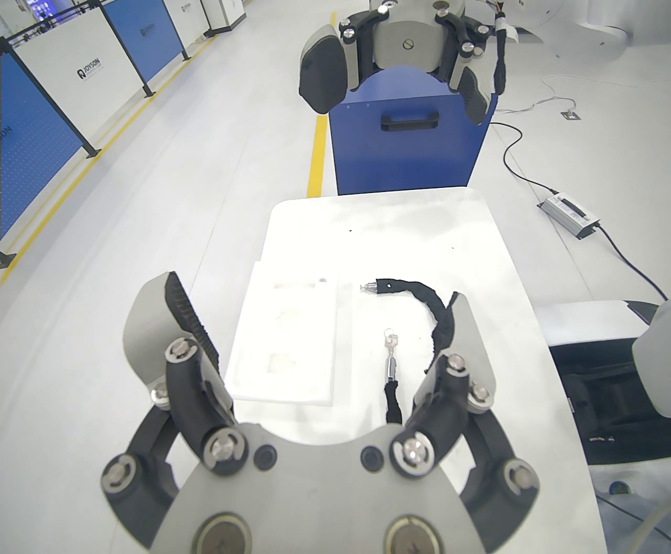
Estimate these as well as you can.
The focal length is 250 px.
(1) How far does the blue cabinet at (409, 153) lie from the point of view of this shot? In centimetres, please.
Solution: 69.2 centimetres from the camera.
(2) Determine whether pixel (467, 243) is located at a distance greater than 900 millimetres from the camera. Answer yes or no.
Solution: No
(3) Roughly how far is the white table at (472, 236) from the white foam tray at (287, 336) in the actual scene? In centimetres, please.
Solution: It comes to 49.9 centimetres.
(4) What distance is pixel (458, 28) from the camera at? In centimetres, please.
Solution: About 16.9 centimetres from the camera.
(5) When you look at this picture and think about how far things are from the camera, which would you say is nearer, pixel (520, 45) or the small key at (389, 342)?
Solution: The small key at (389, 342), it seems.
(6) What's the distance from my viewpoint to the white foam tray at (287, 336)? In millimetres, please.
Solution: About 496 millimetres from the camera.
